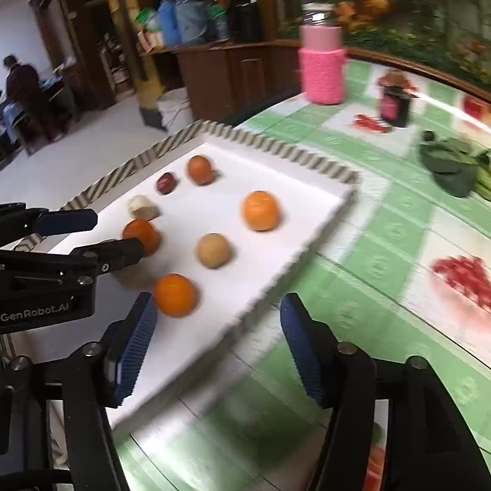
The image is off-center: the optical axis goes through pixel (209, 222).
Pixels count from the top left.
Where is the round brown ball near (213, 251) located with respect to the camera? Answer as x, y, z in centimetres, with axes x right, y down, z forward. -0.3, 1.6, 19.8
